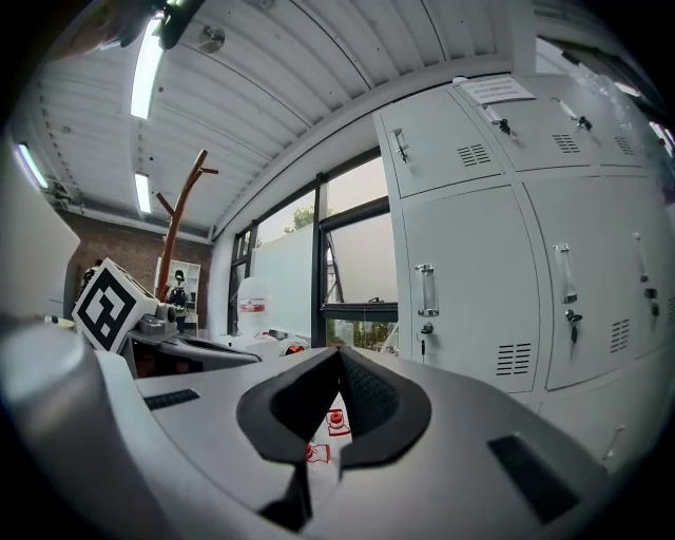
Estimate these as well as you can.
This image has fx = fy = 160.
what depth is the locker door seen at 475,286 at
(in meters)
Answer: I'd say 0.248 m.
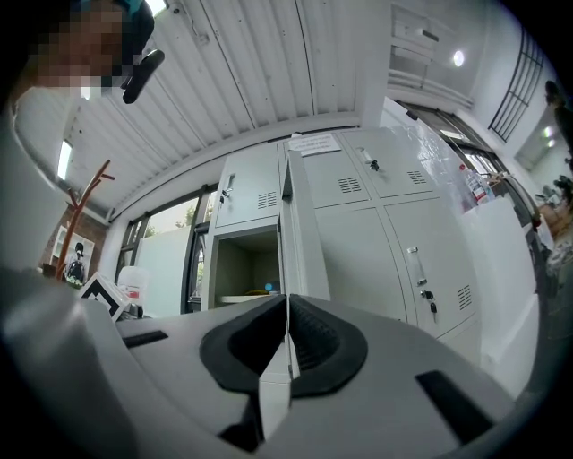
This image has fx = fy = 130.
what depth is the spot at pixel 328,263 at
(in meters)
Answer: I'd say 0.337 m.
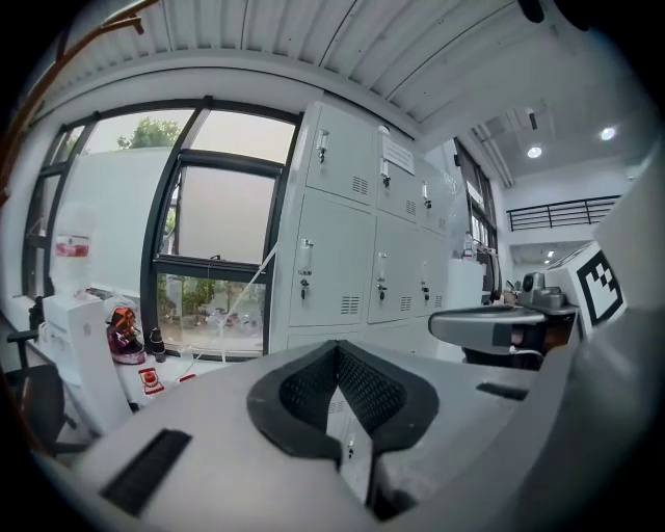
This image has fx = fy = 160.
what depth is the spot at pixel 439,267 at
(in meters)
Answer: I'd say 0.776 m.
